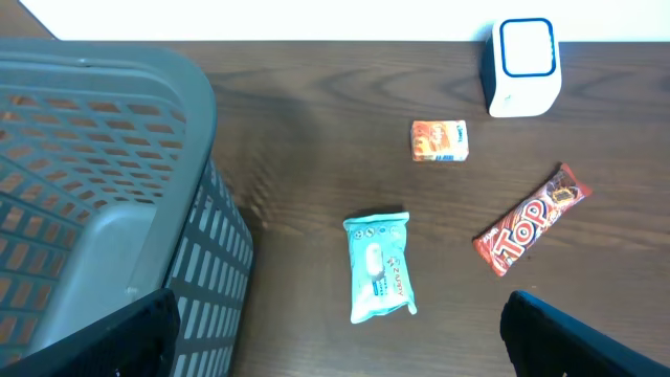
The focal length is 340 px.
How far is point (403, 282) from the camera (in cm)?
39.3
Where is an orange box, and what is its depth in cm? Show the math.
Location: (438, 135)
Opposite edges: (411, 140), (467, 140)
Apparent size = 467 - 411 = 56 px
Real size ≈ 7.6 cm
Distance = focal length * real size / apparent size = 340 * 7.6 / 56 = 46.1 cm
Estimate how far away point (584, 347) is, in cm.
6.6
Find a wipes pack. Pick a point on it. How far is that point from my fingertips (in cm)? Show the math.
Where the fingertips would meet: pixel (333, 310), depth ≈ 9.5 cm
Wipes pack: pixel (382, 292), depth ≈ 39.2 cm
Forward = object depth - fingertip depth = 39.2 - 9.5 = 29.7 cm
Right of the fingertips ≈ 5.3 cm
Down from the fingertips ≈ 8.5 cm
Distance = sqrt(forward^2 + right^2 + down^2) = sqrt(29.7^2 + 5.3^2 + 8.5^2) = 31.3 cm
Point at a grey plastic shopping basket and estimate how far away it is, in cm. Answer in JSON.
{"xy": [121, 224], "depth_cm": 46.0}
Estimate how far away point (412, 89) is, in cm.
54.5
